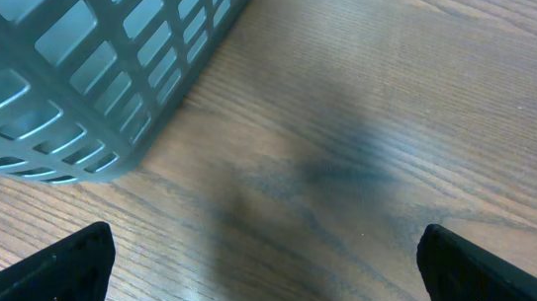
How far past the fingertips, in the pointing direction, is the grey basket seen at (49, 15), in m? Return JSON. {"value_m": 0.035}
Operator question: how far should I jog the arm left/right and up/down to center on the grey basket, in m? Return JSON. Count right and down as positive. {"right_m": -0.067, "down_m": -0.060}
